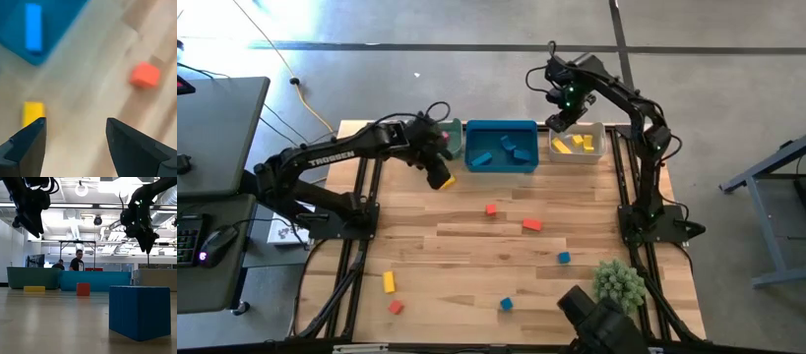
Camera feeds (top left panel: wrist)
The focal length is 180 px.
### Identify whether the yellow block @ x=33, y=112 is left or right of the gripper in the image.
From what I can see, left.

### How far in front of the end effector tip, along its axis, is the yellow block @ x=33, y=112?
Approx. 5.5 inches.

